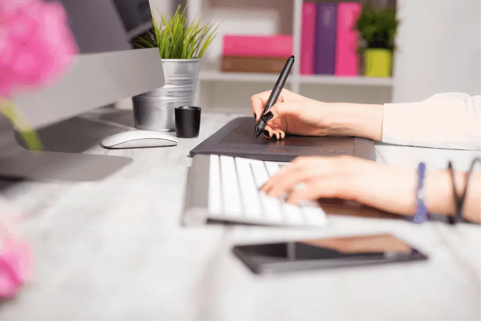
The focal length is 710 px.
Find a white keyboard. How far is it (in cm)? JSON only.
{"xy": [246, 193], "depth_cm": 66.1}
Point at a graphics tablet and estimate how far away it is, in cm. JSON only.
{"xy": [280, 148], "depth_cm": 82.8}
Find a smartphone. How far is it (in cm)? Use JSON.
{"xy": [326, 253], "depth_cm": 57.1}
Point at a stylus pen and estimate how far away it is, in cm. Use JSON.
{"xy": [274, 95], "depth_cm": 94.0}
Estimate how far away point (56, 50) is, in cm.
54.9
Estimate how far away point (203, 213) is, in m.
0.621
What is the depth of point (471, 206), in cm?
63.8
